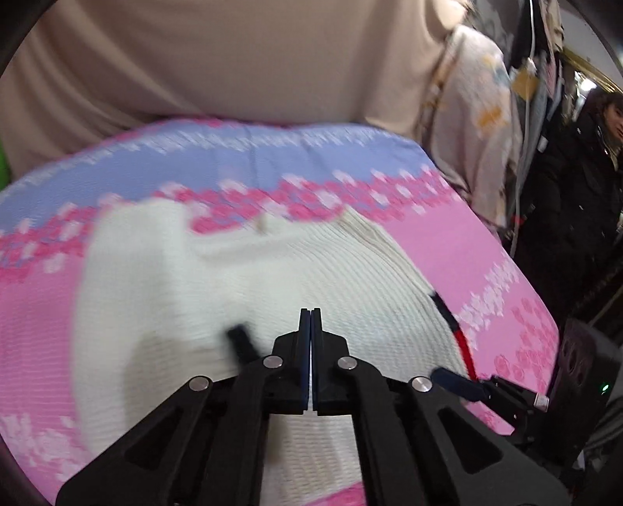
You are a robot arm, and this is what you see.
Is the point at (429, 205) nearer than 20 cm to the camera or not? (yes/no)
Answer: no
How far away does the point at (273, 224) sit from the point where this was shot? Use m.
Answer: about 0.272 m
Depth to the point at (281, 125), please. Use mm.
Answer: about 528 mm
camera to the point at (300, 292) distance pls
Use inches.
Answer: about 7.8 in
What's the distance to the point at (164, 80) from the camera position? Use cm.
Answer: about 31.5 cm
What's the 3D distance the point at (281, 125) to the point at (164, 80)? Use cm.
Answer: about 30.7 cm
